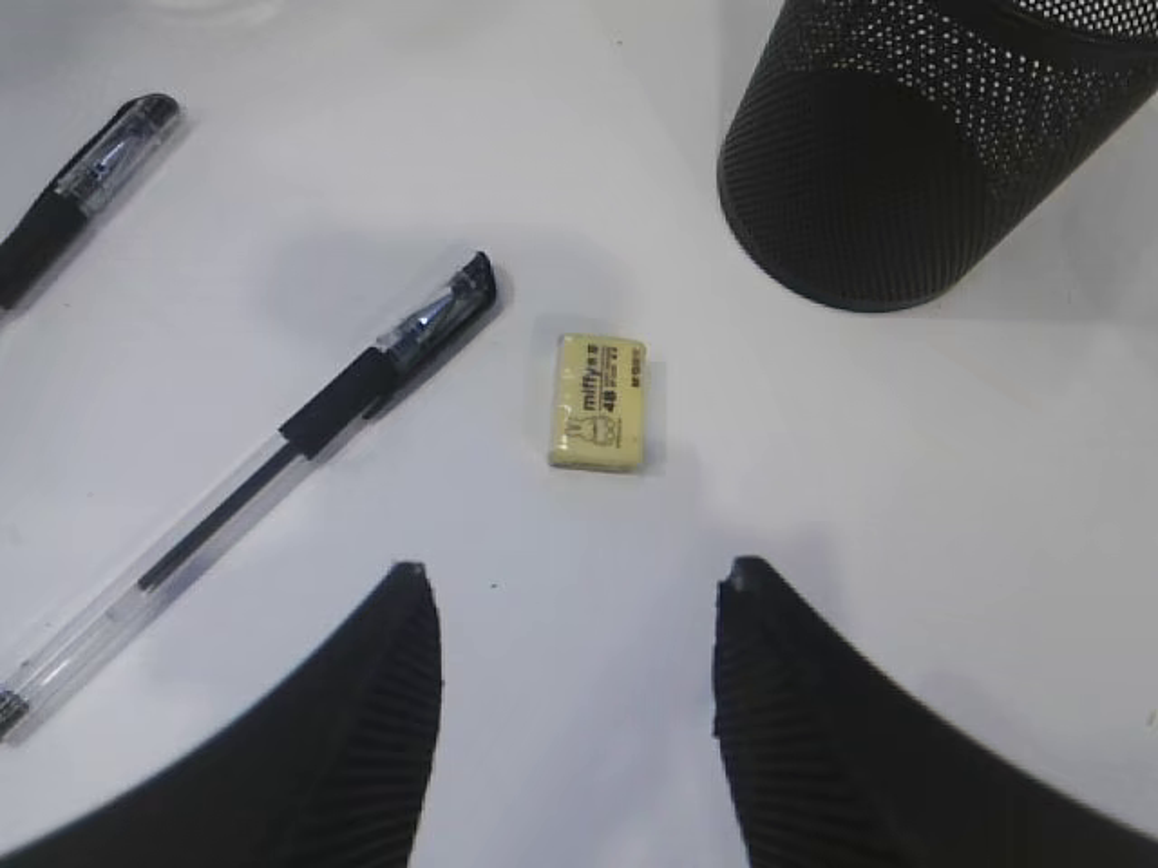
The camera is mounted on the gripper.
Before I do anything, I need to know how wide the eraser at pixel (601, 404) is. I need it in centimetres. I'd say 2.2 cm.
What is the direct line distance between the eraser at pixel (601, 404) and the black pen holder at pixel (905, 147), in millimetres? Roughly 87 mm.
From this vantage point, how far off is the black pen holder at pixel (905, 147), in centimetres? Estimated at 18.8 cm.
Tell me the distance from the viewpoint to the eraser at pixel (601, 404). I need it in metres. 0.214 m from the camera.
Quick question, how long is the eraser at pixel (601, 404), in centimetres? Probably 3.4 cm.
